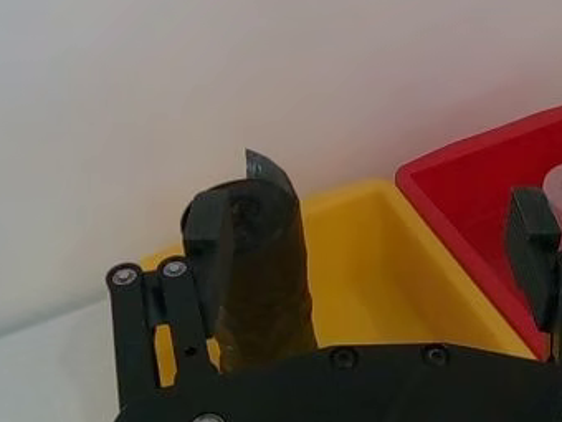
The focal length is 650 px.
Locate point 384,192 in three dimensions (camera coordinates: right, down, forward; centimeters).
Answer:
(6.8, -1.2, 42.2)

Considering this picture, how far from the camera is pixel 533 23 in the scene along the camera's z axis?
0.47m

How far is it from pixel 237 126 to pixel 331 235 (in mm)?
95

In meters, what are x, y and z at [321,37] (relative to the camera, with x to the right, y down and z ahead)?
(0.026, -0.112, 0.413)

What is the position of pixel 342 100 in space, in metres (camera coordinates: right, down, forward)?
(0.044, -0.078, 0.450)

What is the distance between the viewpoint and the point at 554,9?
46.7 cm

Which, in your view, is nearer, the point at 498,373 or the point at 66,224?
the point at 498,373

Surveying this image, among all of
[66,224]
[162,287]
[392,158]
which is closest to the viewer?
[162,287]

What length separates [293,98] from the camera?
1.426 feet

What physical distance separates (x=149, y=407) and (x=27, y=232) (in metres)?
0.34

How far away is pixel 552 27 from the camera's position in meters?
0.48

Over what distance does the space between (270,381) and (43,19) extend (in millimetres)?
294

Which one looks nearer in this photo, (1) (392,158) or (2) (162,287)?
(2) (162,287)

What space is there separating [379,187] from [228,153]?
10.3 cm

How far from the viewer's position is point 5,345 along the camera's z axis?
0.47 metres

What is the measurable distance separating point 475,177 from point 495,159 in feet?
0.07

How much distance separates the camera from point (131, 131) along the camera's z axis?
1.348ft

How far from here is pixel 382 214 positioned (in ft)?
1.41

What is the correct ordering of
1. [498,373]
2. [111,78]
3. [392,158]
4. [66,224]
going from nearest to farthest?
[498,373], [111,78], [66,224], [392,158]

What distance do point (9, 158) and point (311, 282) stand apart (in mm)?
202

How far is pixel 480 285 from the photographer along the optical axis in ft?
1.19

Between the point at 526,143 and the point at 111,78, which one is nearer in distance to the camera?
the point at 111,78

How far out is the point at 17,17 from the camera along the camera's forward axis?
0.34m
